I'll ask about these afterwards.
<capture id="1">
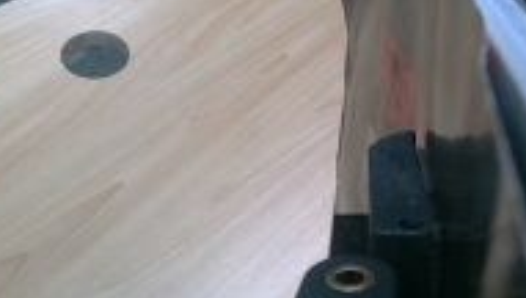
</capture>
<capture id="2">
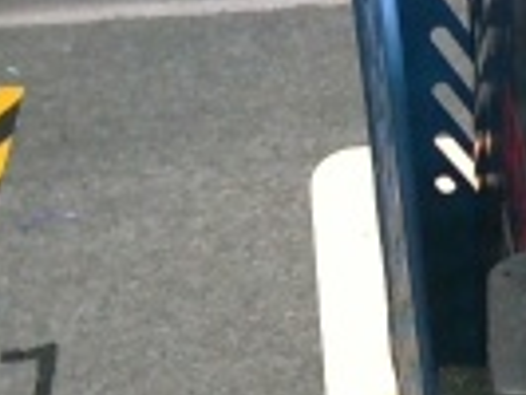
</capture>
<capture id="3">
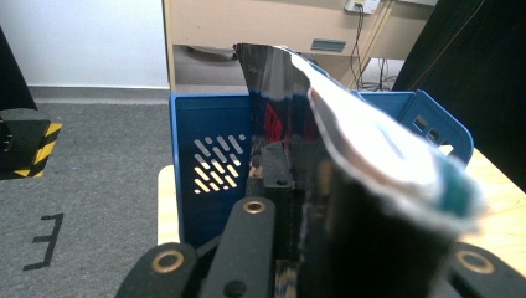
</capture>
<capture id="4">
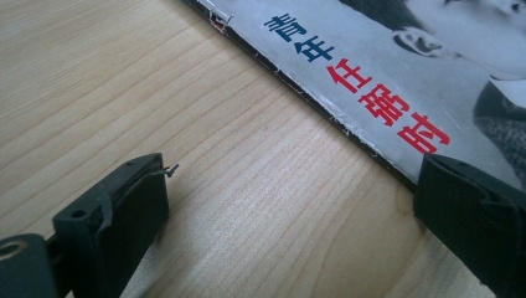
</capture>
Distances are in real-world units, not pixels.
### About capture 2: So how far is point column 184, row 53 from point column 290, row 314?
Best guess: 59.8cm.

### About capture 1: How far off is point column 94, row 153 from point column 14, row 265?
Straight line: 9.1cm.

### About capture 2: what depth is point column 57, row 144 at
Roughly 147.9cm.

